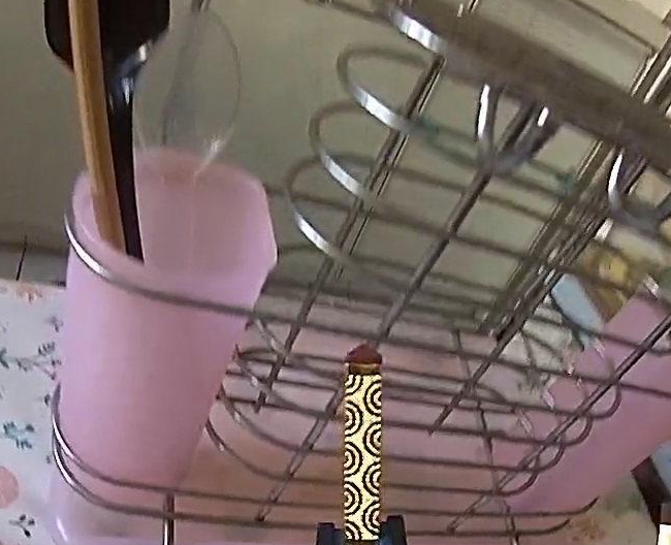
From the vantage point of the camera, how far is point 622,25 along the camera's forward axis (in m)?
0.977

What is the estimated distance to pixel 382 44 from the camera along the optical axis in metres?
0.947

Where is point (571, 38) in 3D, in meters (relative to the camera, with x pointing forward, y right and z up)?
(0.988, 0.393, 0.413)

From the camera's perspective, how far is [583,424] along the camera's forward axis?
25.7 cm

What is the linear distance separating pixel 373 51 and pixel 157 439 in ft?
2.779

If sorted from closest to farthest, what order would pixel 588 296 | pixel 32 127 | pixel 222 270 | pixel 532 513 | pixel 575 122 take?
pixel 575 122 → pixel 222 270 → pixel 532 513 → pixel 588 296 → pixel 32 127

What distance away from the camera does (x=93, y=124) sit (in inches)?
6.20

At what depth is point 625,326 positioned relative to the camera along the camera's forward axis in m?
0.250

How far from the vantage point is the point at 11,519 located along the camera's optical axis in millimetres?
235

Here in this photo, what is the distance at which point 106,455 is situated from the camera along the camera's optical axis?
8.07 inches

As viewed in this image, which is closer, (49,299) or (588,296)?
(49,299)

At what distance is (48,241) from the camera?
1.042 m

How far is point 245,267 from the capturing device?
0.166 meters

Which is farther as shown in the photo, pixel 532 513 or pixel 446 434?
pixel 446 434

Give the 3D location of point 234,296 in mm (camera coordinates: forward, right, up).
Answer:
(163, -26, -6)

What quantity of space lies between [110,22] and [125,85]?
19 mm

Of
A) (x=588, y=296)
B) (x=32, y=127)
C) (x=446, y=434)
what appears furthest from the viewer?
(x=32, y=127)

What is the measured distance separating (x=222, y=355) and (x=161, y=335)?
0.97 inches

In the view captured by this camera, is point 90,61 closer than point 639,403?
Yes

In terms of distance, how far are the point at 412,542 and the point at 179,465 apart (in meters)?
0.116

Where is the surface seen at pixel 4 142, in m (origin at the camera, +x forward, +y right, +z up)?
(0.902, -0.520, 0.223)

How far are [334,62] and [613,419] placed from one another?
0.816 m

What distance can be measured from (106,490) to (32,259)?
946mm
